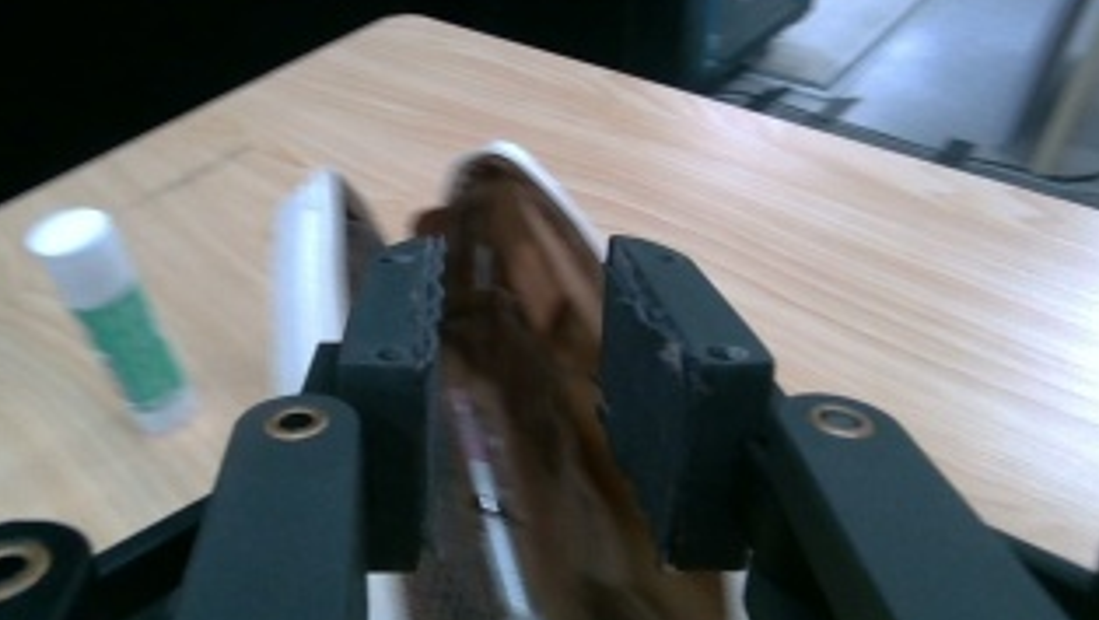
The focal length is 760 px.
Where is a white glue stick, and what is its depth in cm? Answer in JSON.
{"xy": [71, 239], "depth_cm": 25.2}
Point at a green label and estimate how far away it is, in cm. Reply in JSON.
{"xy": [120, 324], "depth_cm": 27.1}
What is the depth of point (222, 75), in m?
1.165
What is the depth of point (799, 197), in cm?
37.7
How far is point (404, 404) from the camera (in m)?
0.076
